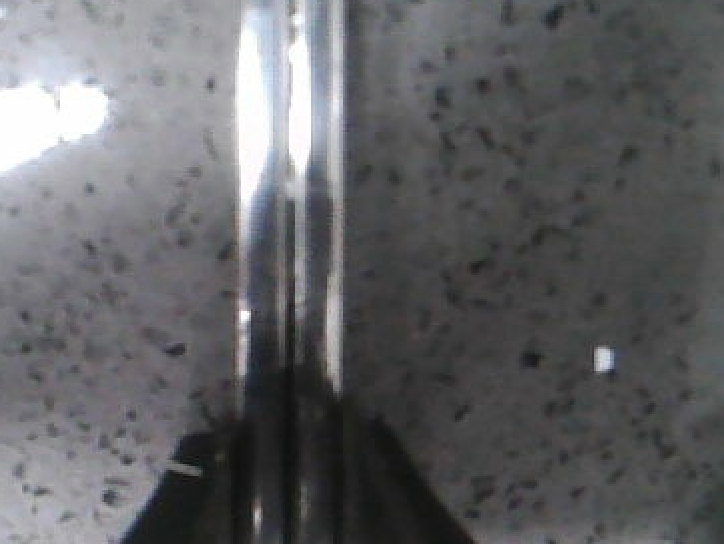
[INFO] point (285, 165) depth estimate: 11 centimetres
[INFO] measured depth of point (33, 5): 10 centimetres
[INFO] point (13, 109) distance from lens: 10 centimetres
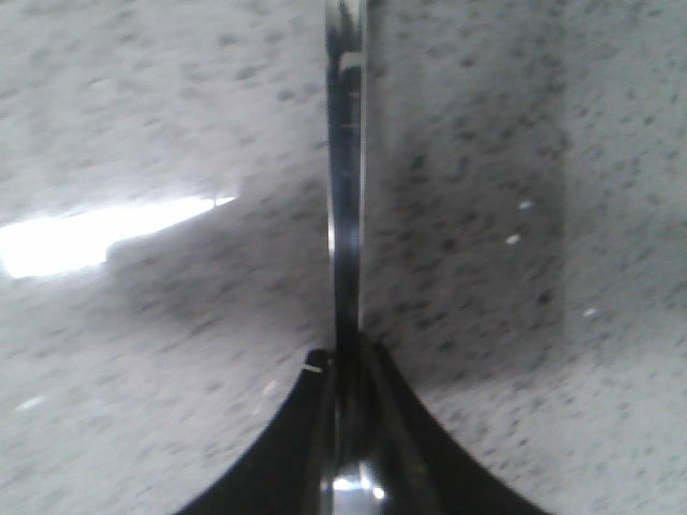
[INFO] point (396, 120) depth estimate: 11 centimetres
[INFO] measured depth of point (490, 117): 11 centimetres
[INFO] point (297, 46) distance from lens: 10 centimetres
